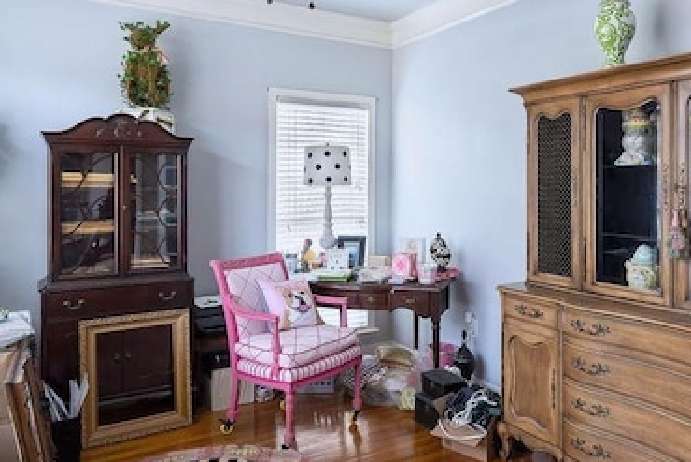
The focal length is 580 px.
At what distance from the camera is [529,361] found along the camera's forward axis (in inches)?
109

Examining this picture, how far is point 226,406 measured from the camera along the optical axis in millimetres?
3825

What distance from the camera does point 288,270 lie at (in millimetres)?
4132

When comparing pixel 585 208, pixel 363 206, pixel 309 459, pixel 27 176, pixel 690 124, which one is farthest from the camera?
pixel 363 206

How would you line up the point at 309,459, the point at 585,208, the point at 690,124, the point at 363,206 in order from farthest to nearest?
the point at 363,206
the point at 309,459
the point at 585,208
the point at 690,124

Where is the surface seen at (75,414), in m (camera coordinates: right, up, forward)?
(-1.32, -0.90, 3.17)

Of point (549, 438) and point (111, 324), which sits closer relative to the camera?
point (549, 438)

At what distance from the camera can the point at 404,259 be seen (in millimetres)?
3810

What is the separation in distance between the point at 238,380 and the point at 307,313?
54cm

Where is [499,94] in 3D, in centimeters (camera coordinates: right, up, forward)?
(99, 87, 353)

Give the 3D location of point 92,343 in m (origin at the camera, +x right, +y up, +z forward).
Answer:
(-1.37, -0.60, 3.44)

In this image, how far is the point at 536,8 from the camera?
10.5 ft

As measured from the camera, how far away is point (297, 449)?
10.6 feet

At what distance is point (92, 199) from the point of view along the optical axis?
354cm

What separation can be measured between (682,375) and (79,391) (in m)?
2.88

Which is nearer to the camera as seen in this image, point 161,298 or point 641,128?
point 641,128

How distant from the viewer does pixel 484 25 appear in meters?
3.64

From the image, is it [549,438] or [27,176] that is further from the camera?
[27,176]

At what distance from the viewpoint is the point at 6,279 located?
12.0ft

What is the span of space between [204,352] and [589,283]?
2.38 meters

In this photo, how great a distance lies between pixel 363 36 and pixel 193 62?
1.32m

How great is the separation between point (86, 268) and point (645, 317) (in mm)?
2975

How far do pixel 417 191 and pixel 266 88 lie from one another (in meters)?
1.36
